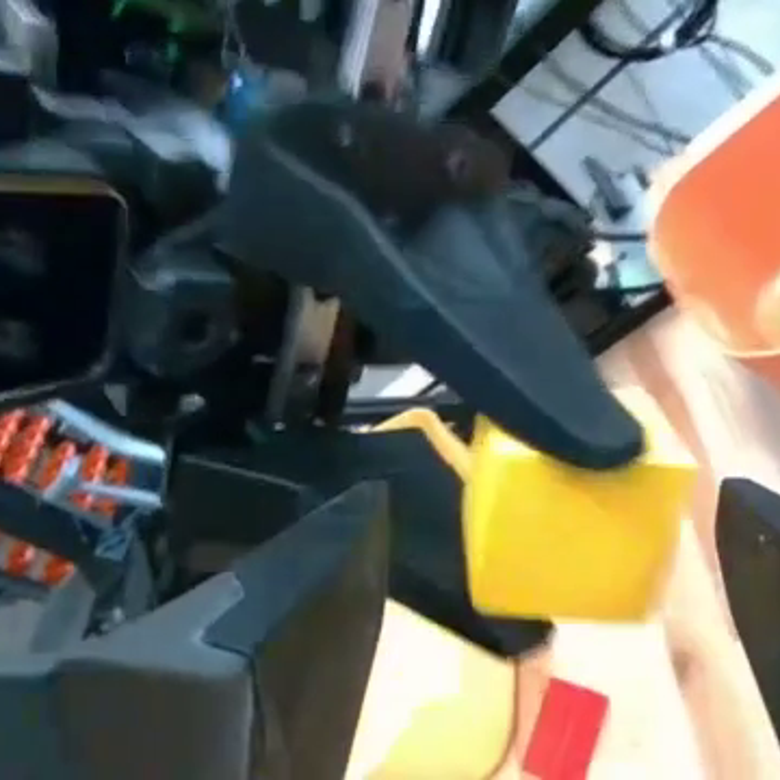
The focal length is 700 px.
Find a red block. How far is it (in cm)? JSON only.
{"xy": [570, 718], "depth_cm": 44.1}
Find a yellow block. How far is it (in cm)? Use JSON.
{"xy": [570, 529], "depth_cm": 10.9}
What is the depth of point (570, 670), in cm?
49.6
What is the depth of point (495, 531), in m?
0.108
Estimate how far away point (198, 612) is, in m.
0.065
